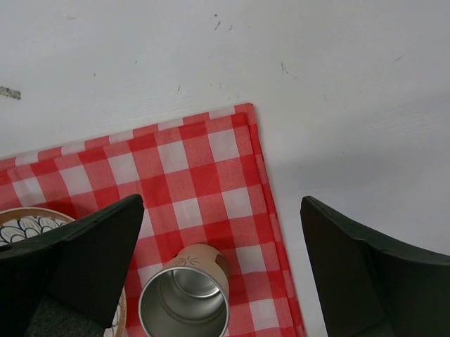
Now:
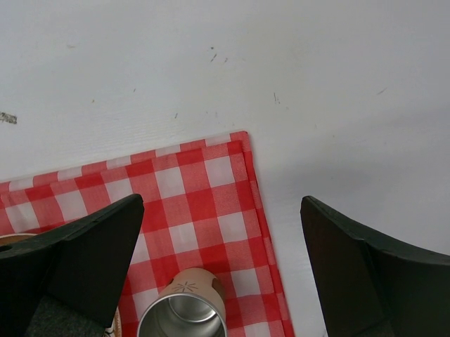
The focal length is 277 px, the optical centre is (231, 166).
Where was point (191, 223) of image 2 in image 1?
[195, 199]
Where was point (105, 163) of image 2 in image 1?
[107, 137]
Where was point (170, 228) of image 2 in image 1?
[174, 203]
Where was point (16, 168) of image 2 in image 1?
[22, 144]
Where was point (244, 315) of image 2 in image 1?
[249, 291]
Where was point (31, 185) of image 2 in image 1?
[36, 160]
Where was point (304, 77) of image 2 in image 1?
[314, 45]
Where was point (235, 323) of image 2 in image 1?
[240, 299]
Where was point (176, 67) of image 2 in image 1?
[179, 36]
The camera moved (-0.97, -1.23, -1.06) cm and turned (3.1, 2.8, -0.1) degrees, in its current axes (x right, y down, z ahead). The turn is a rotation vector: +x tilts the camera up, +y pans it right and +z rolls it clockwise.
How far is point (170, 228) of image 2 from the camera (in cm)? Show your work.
Same point in image 1: (174, 203)
Lens distortion: small
With the camera's turn undone = (174, 203) rotated by (-3.1, -2.8, 0.1) degrees = (159, 219)
Shift in x = 159 − 170 = -11 px
Pixels from centre = 159 − 231 = -72 px
Depth = (focal length × move right − pixels from centre × move ahead) / shift = (277 × (-0.97) − (-72) × (-1.06)) / (-11) = (-268.69 − 76.32) / (-11) = -345.01 / (-11) = 31.4 cm
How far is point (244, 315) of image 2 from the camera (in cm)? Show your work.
Same point in image 1: (249, 291)
Lens distortion: small
With the camera's turn undone = (249, 291) rotated by (-3.1, -2.8, 0.1) degrees = (235, 309)
Shift in x = 235 − 244 = -9 px, too small to triangulate
Estimated depth ≈ 30.8 cm
